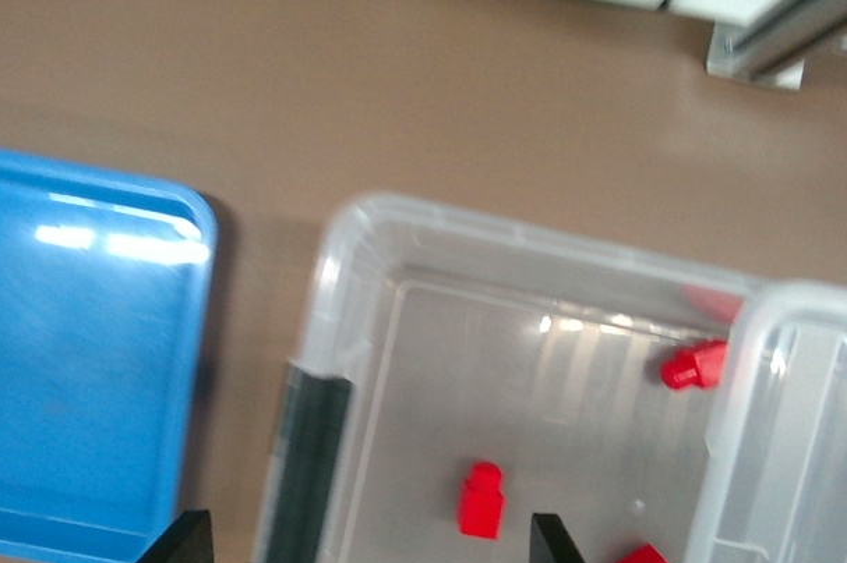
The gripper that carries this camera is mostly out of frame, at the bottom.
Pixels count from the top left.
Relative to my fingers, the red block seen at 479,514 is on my right.
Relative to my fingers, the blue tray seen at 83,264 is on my left.
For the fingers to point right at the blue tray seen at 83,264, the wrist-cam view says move up.
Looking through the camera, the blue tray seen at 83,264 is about 45.5 centimeters away.
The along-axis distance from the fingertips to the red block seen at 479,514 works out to 26.4 centimeters.
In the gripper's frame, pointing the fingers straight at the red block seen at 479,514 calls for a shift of 7.0 centimeters right and 10.2 centimeters down.
